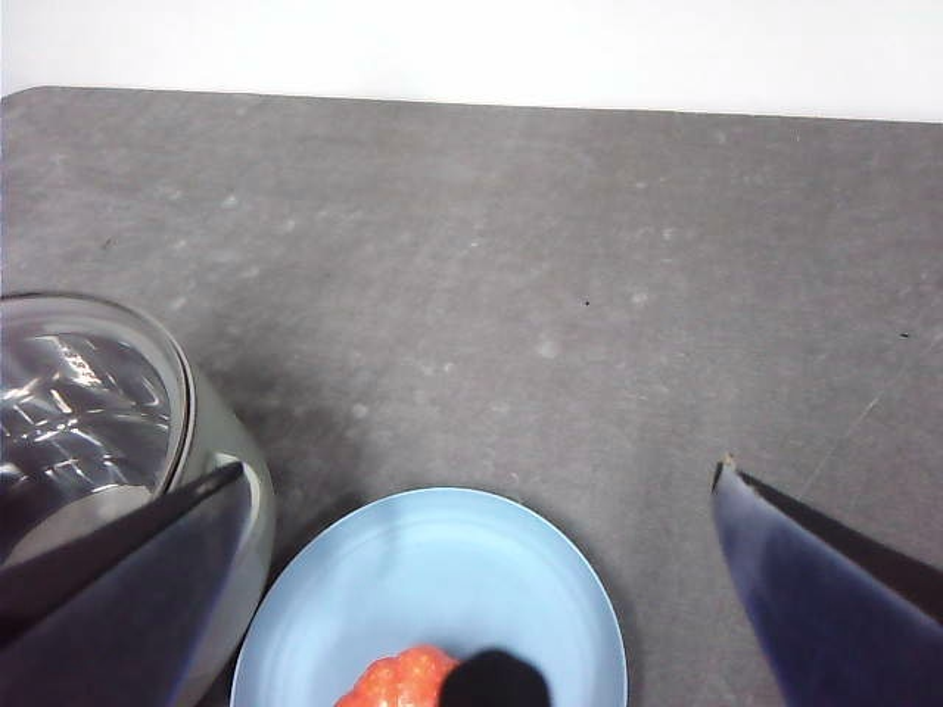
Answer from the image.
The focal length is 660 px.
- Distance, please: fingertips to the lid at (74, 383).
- around 35.2 centimetres
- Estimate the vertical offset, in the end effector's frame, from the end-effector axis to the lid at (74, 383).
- 8.7 centimetres down
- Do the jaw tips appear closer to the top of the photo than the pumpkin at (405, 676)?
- yes
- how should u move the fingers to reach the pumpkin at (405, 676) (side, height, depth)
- 3.5 centimetres left; 17.5 centimetres down; 11.4 centimetres forward
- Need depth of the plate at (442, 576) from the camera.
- around 39.1 centimetres
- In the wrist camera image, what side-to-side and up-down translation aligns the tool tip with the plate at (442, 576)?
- 2.3 centimetres left; 19.2 centimetres down
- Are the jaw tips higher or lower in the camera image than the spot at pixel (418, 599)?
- higher
